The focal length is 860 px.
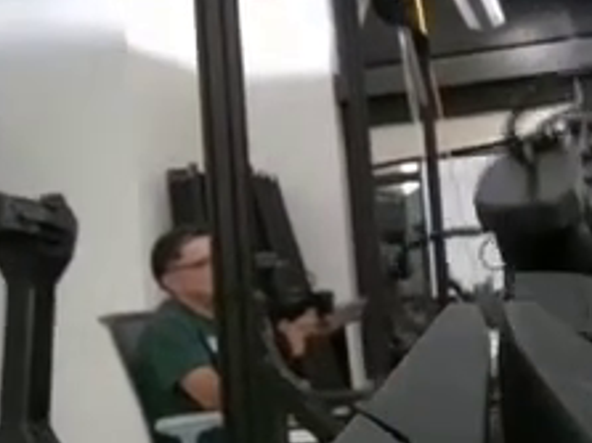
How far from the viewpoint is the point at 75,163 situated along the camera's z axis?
15.465ft

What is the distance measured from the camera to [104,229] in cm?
460.4

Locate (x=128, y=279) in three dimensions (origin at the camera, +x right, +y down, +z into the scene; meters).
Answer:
(-0.822, 0.293, 4.527)

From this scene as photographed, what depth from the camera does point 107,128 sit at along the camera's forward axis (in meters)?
4.671

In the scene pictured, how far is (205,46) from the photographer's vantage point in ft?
2.825

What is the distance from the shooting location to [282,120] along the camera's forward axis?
4307mm

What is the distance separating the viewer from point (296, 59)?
14.237 feet

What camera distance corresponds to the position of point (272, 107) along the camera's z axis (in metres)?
4.332

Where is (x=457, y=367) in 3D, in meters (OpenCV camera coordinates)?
(0.016, 0.014, 0.082)

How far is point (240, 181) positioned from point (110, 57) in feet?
13.306

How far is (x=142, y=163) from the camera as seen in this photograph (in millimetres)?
4639

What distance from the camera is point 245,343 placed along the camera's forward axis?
2.720ft

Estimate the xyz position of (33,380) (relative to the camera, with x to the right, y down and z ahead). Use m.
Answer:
(-0.248, 0.153, 0.874)
